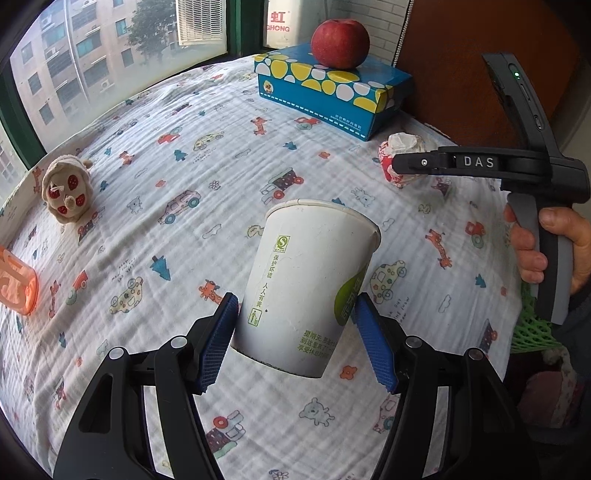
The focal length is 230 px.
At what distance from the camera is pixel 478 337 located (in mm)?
161

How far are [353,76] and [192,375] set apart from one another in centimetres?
33.9

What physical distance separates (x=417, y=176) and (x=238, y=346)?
19.9 centimetres

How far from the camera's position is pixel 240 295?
184 millimetres

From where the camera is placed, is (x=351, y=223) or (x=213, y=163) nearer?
(x=351, y=223)

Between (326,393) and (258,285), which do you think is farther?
(326,393)

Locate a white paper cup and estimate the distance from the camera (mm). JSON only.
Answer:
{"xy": [314, 281], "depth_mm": 100}

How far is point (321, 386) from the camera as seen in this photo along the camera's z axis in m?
0.15

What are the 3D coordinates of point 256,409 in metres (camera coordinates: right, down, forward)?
(-0.030, 0.129, 0.138)

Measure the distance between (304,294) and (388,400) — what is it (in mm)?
137

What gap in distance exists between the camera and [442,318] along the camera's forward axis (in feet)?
0.58

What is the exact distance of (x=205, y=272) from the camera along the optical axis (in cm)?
19.1

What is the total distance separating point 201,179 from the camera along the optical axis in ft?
0.80

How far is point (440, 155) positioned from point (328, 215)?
0.318 feet

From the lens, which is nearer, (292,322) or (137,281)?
(292,322)

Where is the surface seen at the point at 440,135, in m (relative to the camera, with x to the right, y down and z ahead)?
(0.273, -0.197, 0.334)

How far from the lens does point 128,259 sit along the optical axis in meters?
0.19

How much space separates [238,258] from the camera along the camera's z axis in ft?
0.66
